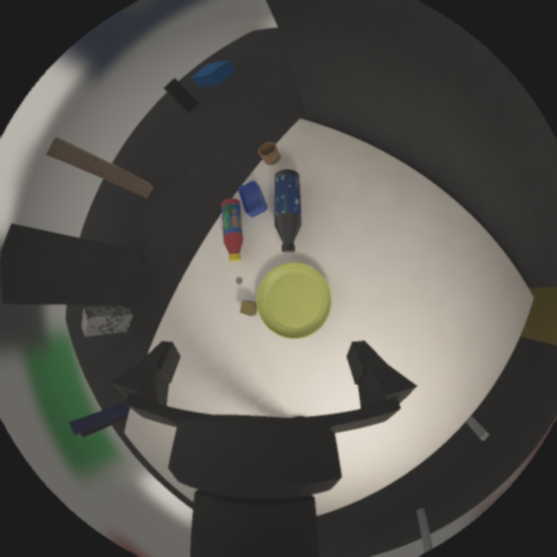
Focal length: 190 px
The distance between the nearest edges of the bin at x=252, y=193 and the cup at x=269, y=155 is 7 cm.
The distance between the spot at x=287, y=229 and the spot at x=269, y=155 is 22 cm.
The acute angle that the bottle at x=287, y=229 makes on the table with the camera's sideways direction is 90 degrees.
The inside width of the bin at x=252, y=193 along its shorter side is 5 cm.
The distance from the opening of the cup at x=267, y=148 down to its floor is 4 cm.
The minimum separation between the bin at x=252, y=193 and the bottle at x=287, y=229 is 3 cm.
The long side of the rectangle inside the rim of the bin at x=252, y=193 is 8 cm.
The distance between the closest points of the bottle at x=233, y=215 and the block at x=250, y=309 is 10 cm.
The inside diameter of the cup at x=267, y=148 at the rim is 4 cm.
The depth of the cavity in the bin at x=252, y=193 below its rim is 2 cm.
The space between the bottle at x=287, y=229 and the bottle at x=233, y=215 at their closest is 9 cm.
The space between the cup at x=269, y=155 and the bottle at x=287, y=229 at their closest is 7 cm.
